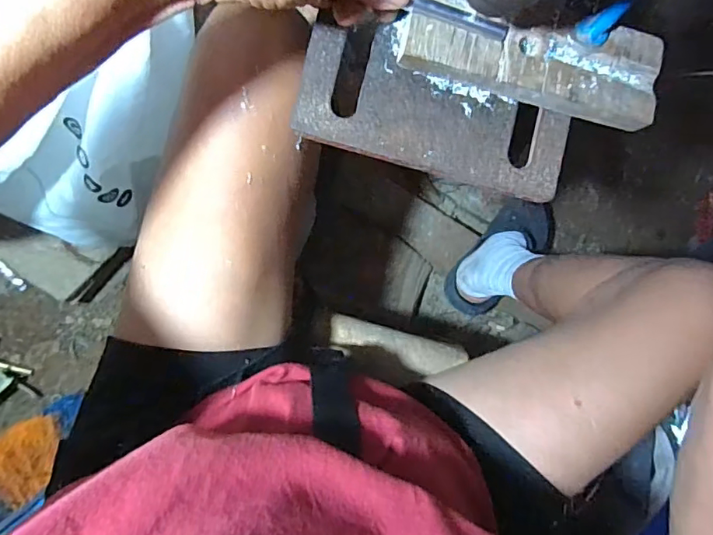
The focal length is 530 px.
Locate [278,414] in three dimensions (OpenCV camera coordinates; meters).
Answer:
(-0.051, 0.097, 0.363)

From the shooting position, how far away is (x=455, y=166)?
0.972 ft

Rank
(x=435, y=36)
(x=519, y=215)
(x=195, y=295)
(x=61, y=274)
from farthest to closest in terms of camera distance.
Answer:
(x=519, y=215), (x=61, y=274), (x=195, y=295), (x=435, y=36)

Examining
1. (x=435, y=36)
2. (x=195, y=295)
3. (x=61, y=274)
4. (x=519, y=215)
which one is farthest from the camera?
(x=519, y=215)

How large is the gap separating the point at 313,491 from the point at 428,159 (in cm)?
18.9

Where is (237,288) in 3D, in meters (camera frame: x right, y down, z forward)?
(-0.086, 0.014, 0.387)

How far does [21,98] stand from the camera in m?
0.21

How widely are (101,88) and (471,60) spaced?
0.29 metres

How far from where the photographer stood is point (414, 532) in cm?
28.6

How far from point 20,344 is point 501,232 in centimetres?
76.0

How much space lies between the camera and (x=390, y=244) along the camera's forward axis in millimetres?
872

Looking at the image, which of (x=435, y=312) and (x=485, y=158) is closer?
(x=485, y=158)

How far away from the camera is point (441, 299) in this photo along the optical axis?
0.95m

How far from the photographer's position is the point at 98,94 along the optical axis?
0.41 m

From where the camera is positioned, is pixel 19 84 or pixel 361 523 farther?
pixel 361 523

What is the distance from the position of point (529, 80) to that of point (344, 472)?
9.46 inches

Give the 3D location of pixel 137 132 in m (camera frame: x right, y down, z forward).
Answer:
(-0.184, -0.114, 0.443)

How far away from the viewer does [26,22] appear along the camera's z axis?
7.27 inches

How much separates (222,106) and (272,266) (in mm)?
127

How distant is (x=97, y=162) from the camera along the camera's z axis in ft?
1.52

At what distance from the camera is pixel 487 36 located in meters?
0.28

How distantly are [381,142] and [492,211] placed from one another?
74.9cm

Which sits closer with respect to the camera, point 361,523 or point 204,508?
point 204,508
